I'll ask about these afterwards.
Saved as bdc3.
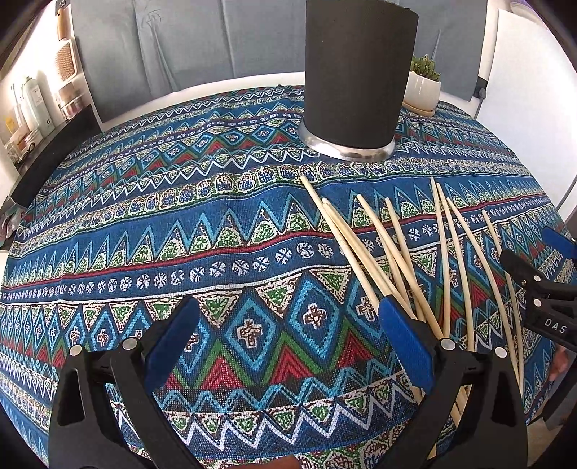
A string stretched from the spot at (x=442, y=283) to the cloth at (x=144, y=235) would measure 9 inches.
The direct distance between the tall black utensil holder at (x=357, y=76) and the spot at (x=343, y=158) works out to 3 inches.
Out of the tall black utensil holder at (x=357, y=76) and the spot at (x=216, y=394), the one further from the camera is the tall black utensil holder at (x=357, y=76).
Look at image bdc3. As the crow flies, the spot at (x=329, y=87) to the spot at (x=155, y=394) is 10 inches.
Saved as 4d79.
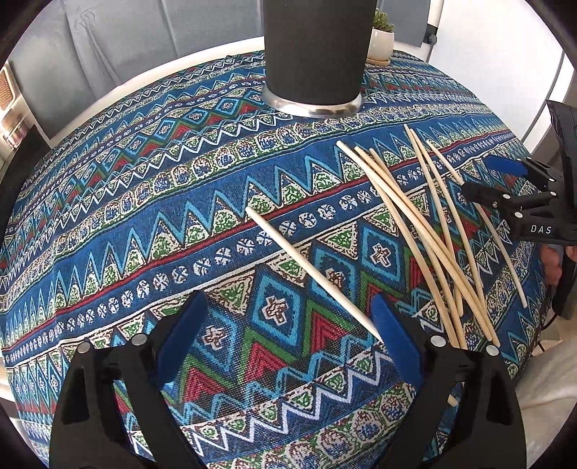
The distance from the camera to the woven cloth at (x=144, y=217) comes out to 6 inches.
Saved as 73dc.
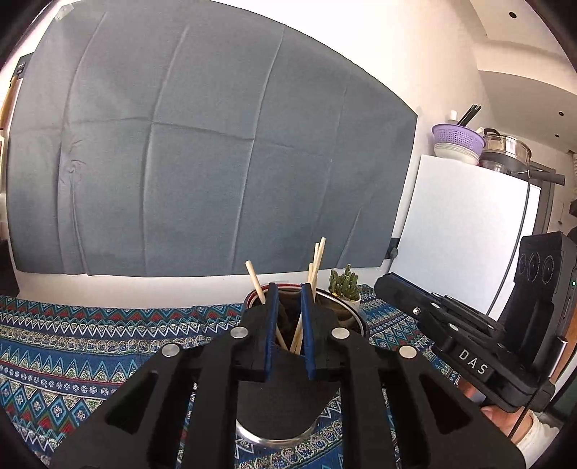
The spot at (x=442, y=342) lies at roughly 4 inches from the camera.
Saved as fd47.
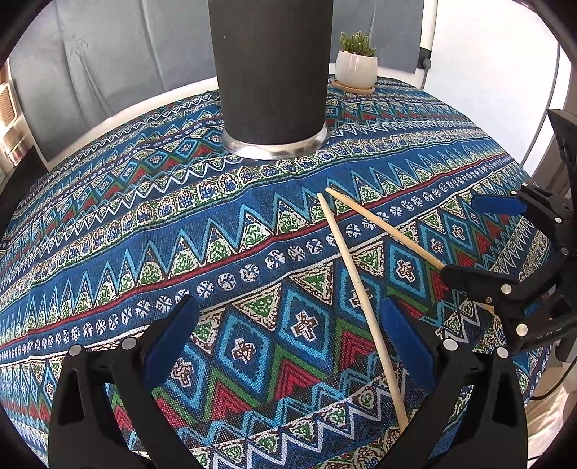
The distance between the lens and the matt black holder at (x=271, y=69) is 5 inches.
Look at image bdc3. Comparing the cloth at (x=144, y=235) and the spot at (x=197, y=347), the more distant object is the cloth at (x=144, y=235).
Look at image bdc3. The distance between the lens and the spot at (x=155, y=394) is 3 inches.
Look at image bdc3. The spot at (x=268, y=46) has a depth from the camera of 14 inches.
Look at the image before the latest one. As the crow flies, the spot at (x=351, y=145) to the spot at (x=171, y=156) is 17 inches.
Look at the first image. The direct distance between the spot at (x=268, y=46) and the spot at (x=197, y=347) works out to 21 inches.
